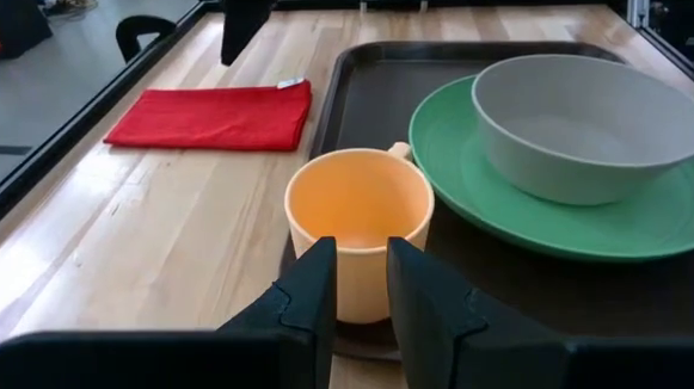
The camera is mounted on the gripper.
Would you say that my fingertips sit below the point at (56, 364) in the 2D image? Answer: No.
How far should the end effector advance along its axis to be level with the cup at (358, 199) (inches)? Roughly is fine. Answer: Approximately 6 in.
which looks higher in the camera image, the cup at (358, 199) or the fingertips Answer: The cup at (358, 199) is higher in the camera image.
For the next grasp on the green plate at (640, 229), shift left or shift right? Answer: Right, judging by the image.
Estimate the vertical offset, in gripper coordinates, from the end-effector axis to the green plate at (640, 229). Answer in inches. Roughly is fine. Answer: Move the gripper 3 in down.
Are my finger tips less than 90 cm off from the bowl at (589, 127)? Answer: Yes.
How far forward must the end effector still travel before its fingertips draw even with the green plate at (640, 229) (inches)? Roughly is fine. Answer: 7 in.
